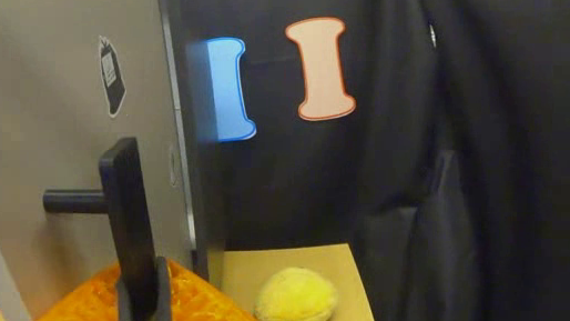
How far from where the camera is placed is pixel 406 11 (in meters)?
0.902

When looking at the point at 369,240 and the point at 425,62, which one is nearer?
the point at 425,62

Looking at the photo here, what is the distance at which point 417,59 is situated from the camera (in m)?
0.916

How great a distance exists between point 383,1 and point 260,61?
428 millimetres

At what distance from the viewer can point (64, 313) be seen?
0.090 metres

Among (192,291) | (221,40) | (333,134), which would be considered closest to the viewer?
(192,291)

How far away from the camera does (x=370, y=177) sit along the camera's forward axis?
106.1 centimetres

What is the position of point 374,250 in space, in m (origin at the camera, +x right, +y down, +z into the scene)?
(0.300, 0.316, 1.077)

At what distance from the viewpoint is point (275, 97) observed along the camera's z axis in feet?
3.164

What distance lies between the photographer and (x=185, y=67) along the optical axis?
0.371 metres

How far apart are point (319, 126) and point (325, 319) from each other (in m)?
0.578

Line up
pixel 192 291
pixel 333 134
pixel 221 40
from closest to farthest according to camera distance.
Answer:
pixel 192 291, pixel 221 40, pixel 333 134

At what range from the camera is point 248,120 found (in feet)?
3.117

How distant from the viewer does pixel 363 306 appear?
0.744 metres

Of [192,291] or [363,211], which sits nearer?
[192,291]

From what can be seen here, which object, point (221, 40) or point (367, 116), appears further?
point (367, 116)

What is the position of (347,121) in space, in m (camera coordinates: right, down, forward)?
(0.185, -0.119, 1.021)

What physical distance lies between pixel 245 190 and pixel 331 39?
53.6cm

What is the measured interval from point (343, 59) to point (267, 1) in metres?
0.275

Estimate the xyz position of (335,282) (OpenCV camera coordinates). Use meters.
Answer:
(0.146, 0.334, 0.834)

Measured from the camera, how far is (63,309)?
92 millimetres

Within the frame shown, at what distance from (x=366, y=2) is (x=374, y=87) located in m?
0.271

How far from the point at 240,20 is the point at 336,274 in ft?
2.575
